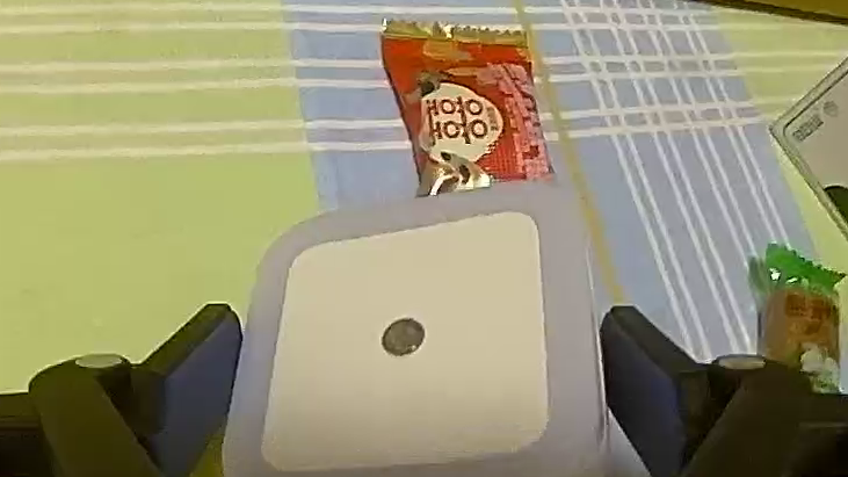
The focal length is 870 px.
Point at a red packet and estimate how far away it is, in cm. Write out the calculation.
Pixel: (462, 80)
Opposite edges: (400, 112), (533, 88)
Apparent span = √((533 − 400)² + (112 − 88)²) = 135 px
Physical span ≈ 3.5 cm
Distance from the camera = focal length × physical span ÷ apparent span = 870 × 3.5 ÷ 135 = 22.6 cm
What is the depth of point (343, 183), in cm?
20.5
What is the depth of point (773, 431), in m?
0.083
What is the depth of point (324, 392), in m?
0.131
